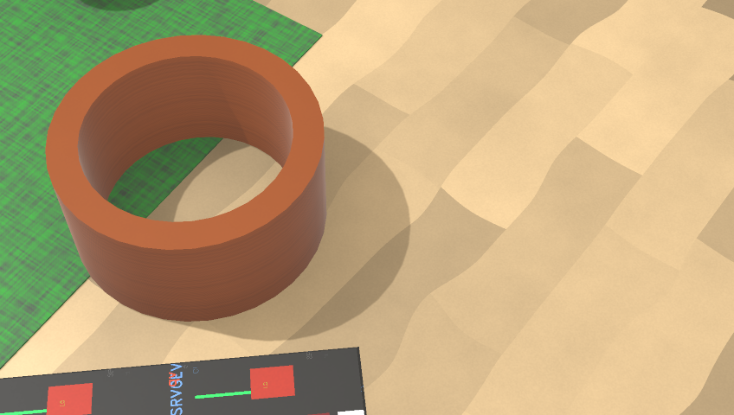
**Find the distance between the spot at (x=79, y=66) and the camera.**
18 inches

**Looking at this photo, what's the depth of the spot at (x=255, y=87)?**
16 inches

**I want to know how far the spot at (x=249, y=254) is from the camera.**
14 inches

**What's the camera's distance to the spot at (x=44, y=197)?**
16 inches

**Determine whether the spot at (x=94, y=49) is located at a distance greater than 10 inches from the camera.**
yes

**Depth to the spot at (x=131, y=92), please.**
16 inches

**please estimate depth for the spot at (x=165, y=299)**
15 inches

